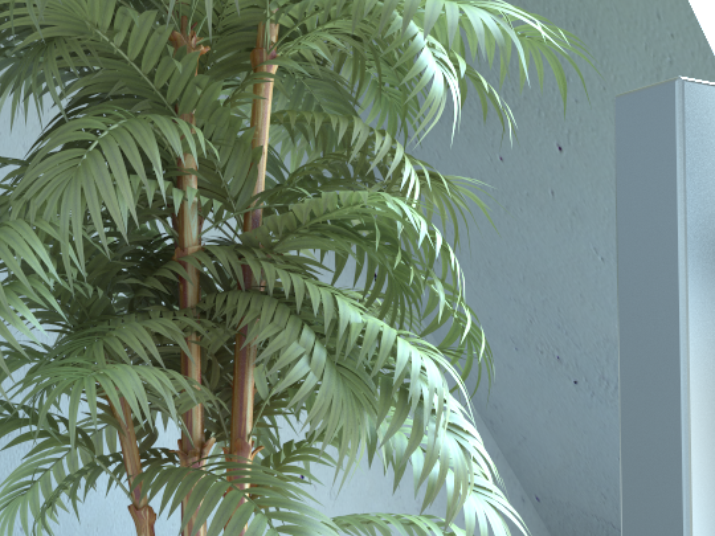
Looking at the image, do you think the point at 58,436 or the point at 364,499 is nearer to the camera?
the point at 58,436

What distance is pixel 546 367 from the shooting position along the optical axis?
2.77 metres

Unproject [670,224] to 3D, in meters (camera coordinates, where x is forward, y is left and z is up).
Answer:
(0.40, -0.10, 0.01)

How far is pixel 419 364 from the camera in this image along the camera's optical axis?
3.98 feet

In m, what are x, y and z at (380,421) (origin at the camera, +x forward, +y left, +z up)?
(1.25, -0.02, -0.16)

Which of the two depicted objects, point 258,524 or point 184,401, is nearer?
point 258,524

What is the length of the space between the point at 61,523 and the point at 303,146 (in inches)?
43.9

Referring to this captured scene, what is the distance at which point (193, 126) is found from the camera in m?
1.34

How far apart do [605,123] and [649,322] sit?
6.15 ft

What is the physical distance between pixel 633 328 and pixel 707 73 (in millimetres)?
1705

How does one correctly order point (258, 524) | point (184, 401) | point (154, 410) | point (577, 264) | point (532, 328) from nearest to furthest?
point (258, 524), point (184, 401), point (154, 410), point (577, 264), point (532, 328)

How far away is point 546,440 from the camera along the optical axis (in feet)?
9.65

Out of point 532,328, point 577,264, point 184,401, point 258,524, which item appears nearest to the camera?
point 258,524

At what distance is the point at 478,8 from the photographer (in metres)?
1.15

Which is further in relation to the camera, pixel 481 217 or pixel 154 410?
pixel 481 217

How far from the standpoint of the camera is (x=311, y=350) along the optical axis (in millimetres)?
1278

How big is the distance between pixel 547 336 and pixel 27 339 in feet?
3.79

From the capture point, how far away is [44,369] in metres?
1.19

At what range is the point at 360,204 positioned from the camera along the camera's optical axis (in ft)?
4.48

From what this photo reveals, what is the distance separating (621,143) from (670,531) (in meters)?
0.13

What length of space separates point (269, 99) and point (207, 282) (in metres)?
0.24

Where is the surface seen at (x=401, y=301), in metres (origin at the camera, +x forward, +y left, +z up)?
(1.50, -0.06, -0.04)

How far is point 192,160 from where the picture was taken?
56.1 inches
